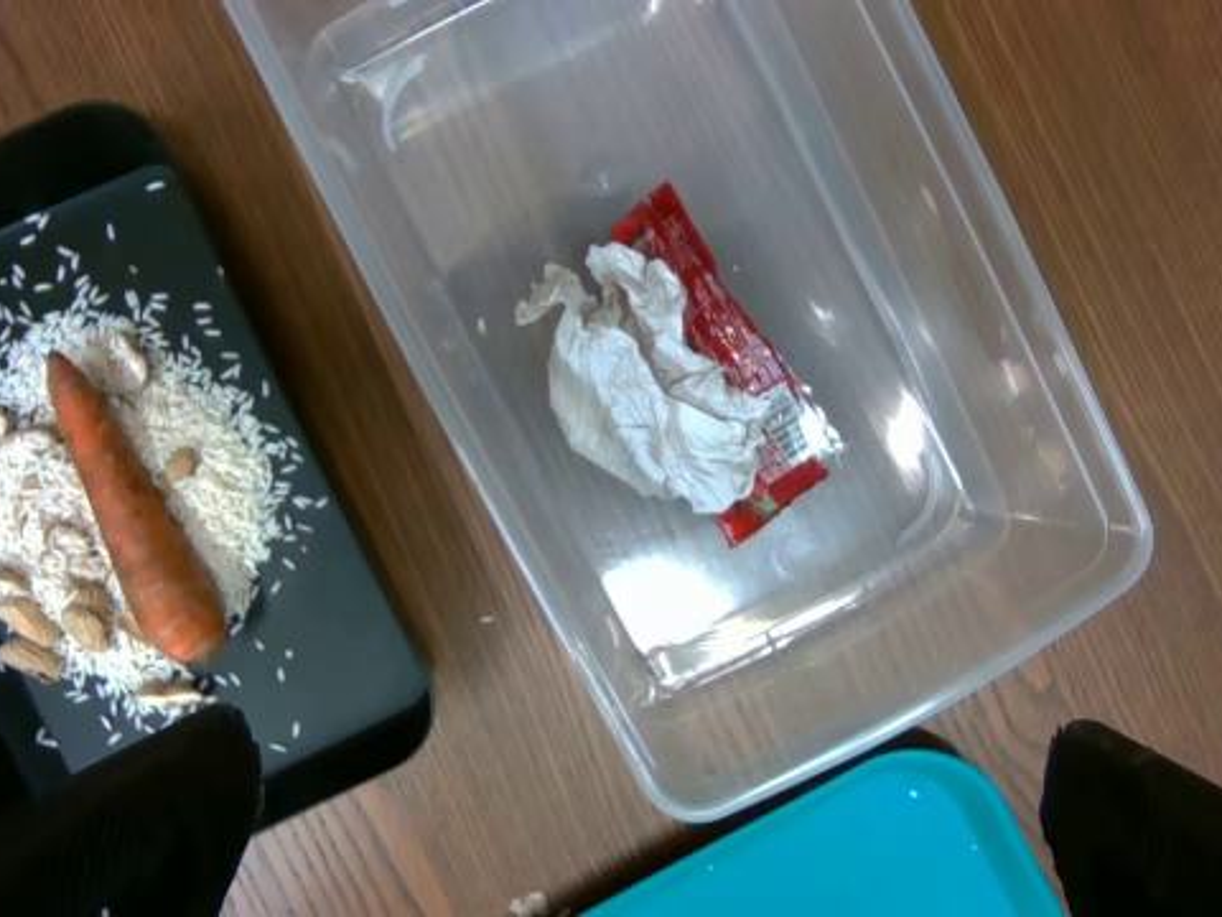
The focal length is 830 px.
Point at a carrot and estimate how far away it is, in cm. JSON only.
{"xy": [169, 587], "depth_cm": 31.4}
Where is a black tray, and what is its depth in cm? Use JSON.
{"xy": [77, 169], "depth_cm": 32.1}
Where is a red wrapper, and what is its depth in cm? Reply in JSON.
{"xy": [655, 227], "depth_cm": 30.4}
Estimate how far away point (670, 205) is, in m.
0.303
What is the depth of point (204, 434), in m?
0.335
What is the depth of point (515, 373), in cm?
34.9
